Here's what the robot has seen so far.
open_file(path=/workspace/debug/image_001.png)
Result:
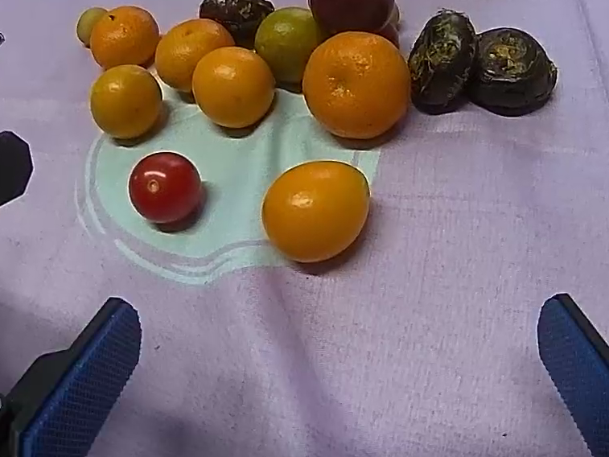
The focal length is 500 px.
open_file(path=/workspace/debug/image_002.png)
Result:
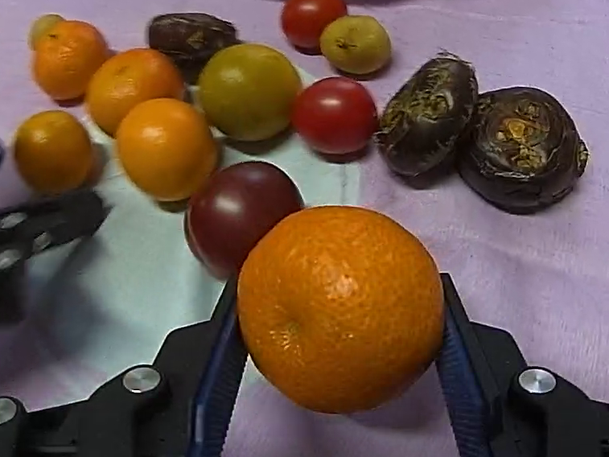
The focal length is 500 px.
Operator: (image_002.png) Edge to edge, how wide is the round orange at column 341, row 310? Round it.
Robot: roughly 4 centimetres
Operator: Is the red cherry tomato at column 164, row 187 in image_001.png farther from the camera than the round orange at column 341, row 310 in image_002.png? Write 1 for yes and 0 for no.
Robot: 1
